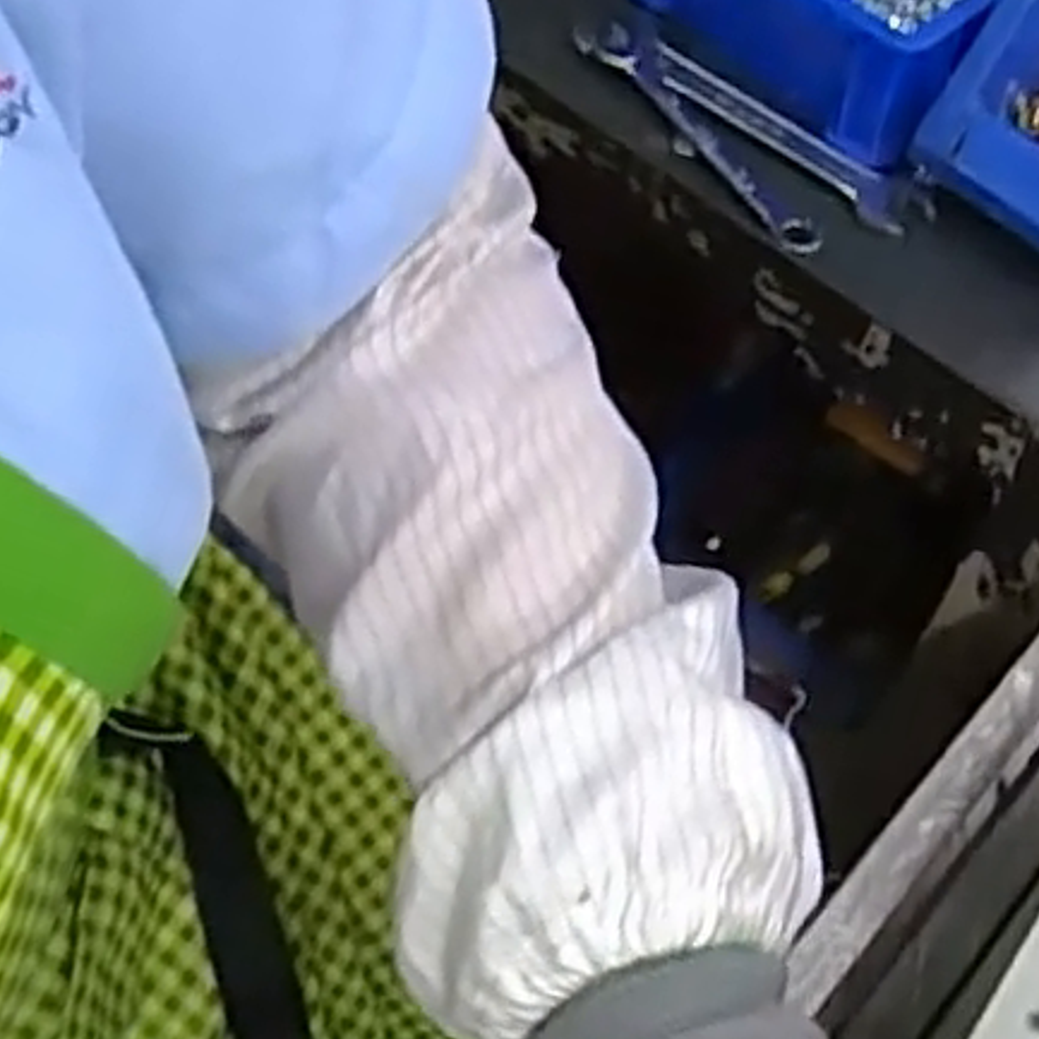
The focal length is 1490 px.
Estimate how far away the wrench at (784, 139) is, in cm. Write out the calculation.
Edge pixels: (640, 41), (910, 223)
Actual size across the view ~ 12.2 cm
Size in the image = sqrt((910 - 640)**2 + (223 - 41)**2) = 326 px
Depth = focal length * actual size / size in the image = 1490 * 12.2 / 326 = 55.8 cm
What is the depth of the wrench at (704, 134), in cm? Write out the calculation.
Edge pixels: (594, 33), (815, 254)
Actual size across the view ~ 11.8 cm
Size in the image = sqrt((815 - 594)**2 + (254 - 33)**2) = 313 px
Depth = focal length * actual size / size in the image = 1490 * 11.8 / 313 = 56.2 cm
